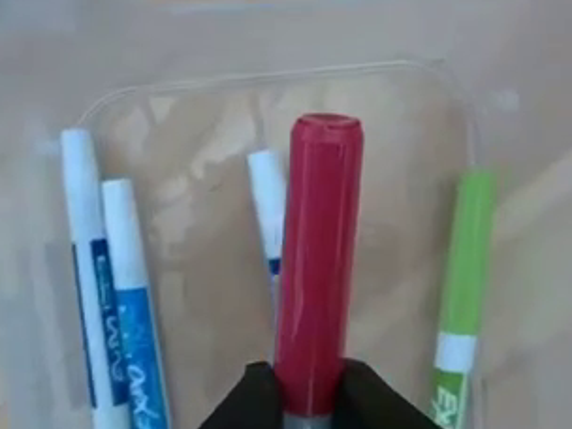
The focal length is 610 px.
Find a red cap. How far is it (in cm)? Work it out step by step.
Position in the image: (326, 134)
Edge pixels: (306, 415), (329, 115)
Size in pixels = √((329 − 306)² + (415 − 115)²) = 301 px
Physical size ≈ 4.5 cm
Depth = focal length × physical size ÷ size in pixels = 610 × 4.5 ÷ 301 = 9.1 cm
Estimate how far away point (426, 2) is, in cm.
17.2
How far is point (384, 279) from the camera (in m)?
0.18
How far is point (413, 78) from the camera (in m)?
0.17
